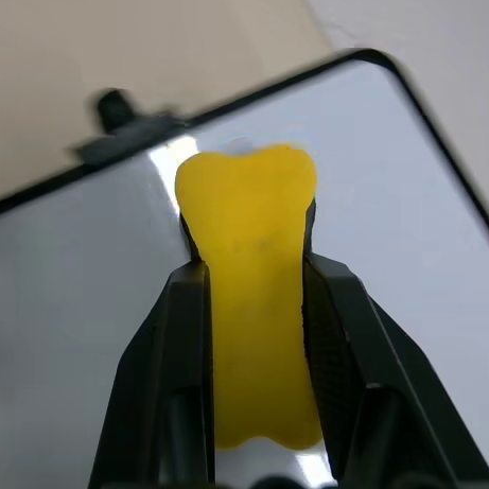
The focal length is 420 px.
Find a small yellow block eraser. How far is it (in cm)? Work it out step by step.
Location: (243, 205)
Endpoints: (245, 155), (250, 438)
Apparent size = √((250 - 245)² + (438 - 155)²) = 283 px
Actual size ≈ 6.4 cm
Distance from the camera = focal length · actual size / apparent size = 420 · 6.4 / 283 = 9.5 cm
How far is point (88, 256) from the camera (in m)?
0.11
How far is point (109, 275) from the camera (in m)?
0.11
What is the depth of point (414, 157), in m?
0.12
